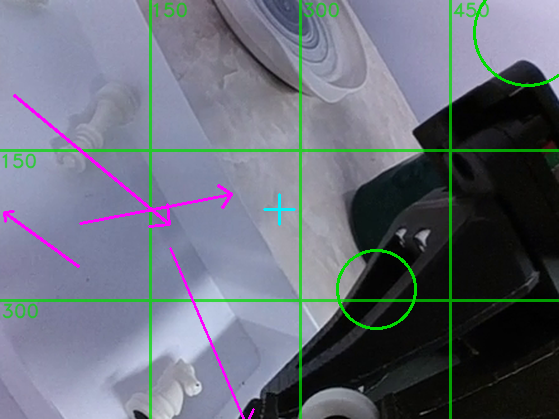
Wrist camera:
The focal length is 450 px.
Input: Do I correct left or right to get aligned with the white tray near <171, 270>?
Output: Left.
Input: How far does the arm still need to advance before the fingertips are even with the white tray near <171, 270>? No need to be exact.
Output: Approximately 79 millimetres.
